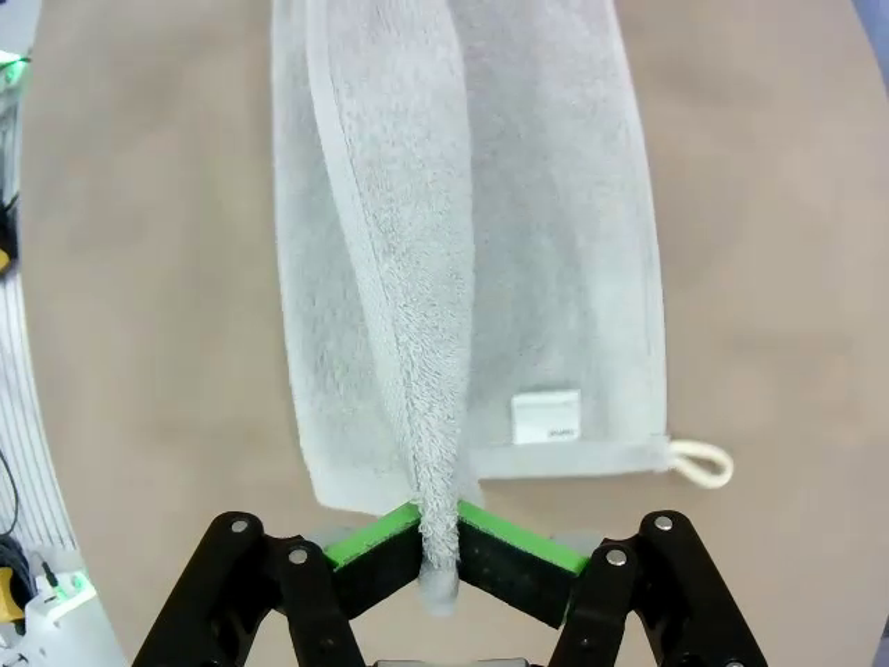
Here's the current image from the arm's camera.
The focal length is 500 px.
1. The label less wide than 0.6 inches?
No.
2. Give the depth of the label relative to the camera. [inches] Roughly is fine.
9
